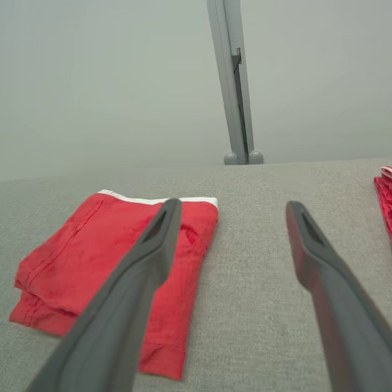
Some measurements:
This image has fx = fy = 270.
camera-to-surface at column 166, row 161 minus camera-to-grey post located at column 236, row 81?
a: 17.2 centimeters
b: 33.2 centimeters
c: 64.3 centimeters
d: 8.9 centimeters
a
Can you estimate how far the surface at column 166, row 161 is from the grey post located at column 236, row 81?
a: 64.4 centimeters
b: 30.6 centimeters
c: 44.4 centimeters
b
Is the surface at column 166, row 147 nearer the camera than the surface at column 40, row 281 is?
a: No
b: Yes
a
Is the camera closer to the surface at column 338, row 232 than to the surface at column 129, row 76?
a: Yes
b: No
a
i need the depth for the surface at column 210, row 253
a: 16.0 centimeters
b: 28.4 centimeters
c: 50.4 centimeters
b
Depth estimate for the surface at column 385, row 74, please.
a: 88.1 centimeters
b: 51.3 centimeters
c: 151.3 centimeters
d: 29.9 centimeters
b
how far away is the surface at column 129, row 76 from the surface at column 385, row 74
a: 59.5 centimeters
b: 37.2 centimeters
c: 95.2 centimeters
a
